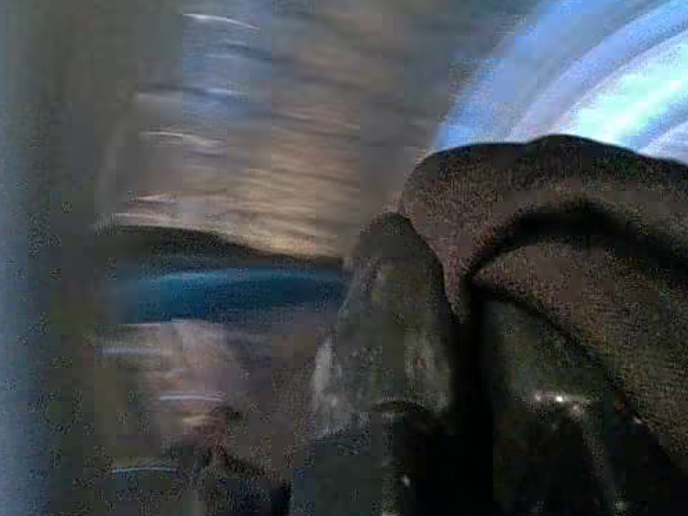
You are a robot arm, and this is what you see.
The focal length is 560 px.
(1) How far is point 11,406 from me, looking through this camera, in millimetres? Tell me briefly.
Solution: Looks like 154 mm.
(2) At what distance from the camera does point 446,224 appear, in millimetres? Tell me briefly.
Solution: I'd say 73 mm.
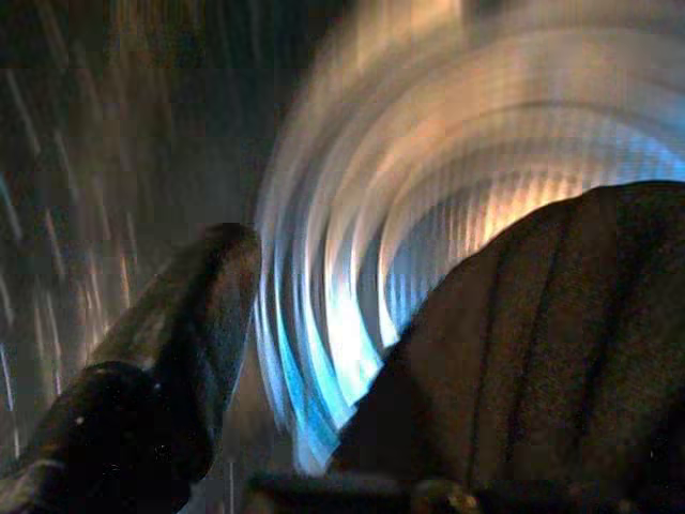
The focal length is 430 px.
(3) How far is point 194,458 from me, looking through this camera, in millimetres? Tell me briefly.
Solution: Looks like 66 mm.
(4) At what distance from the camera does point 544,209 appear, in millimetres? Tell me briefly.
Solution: I'd say 126 mm.
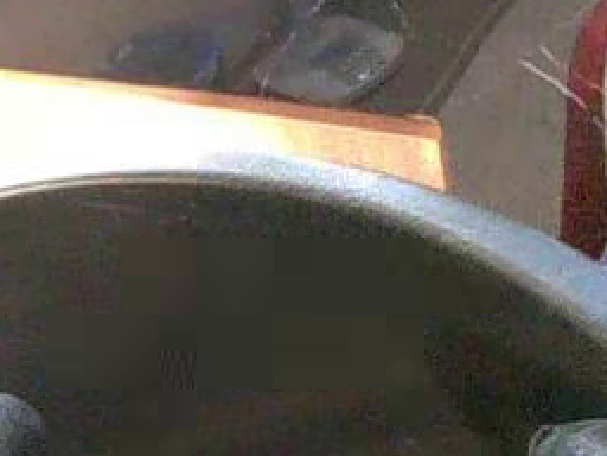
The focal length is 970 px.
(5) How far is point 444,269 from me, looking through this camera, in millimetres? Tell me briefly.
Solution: Looks like 161 mm.
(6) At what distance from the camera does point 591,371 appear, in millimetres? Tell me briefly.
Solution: I'd say 138 mm.
